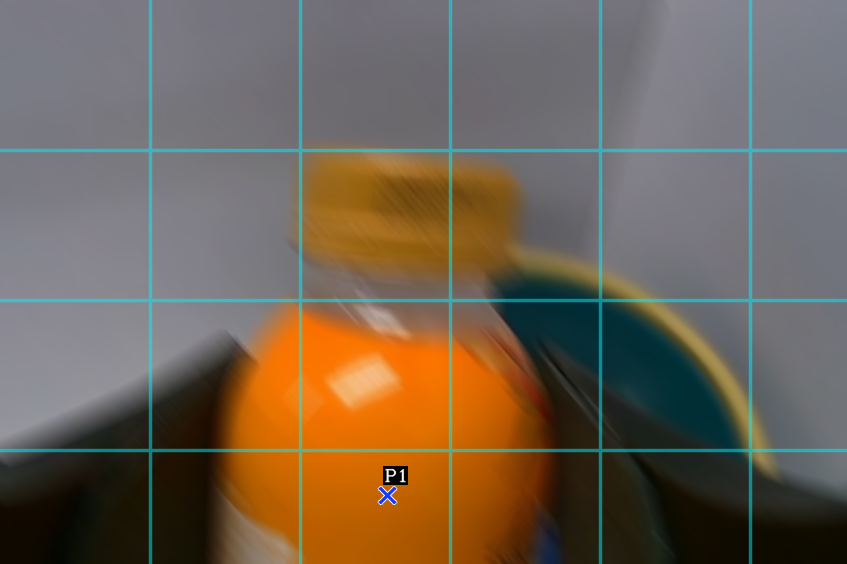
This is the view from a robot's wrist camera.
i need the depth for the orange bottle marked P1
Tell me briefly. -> It's roughly 9.5 centimeters from the lens.
